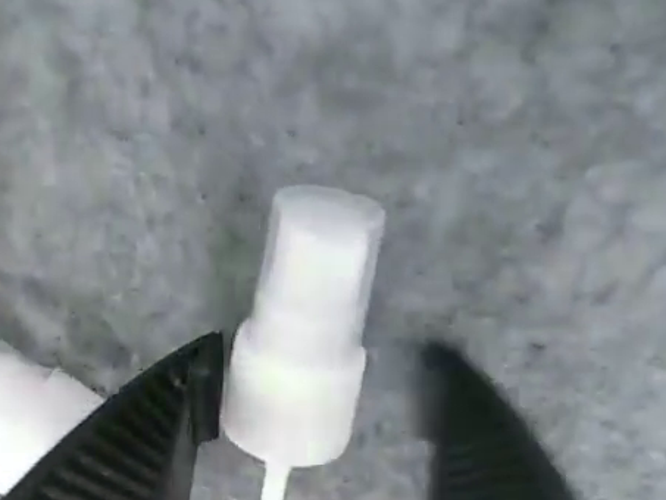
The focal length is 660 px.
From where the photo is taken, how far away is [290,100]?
10.8cm

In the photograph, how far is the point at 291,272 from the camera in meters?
0.100

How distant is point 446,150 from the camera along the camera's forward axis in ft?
0.368

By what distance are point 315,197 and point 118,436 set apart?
0.156 feet

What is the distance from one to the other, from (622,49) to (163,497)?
0.096 meters

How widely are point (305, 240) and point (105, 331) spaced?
0.049 meters

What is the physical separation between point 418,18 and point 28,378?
3.59 inches

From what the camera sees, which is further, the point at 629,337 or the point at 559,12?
the point at 629,337

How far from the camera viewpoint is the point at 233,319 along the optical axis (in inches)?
4.84

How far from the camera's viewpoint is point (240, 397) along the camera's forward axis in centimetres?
10.9

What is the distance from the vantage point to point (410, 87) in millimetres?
108

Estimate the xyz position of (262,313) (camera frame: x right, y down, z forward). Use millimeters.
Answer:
(-11, 10, 105)

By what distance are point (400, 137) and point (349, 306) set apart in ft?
0.097

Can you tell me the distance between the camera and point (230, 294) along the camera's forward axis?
121 millimetres

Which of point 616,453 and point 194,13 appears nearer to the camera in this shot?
point 194,13

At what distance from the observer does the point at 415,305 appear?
12.3 cm

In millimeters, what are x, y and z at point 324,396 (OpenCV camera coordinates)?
(-1, 24, 109)

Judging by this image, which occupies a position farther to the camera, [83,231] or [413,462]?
[413,462]

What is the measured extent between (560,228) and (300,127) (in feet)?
0.160

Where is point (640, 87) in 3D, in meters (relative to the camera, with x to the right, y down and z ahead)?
(0.049, -0.026, 0.110)

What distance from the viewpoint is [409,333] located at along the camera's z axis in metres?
0.125
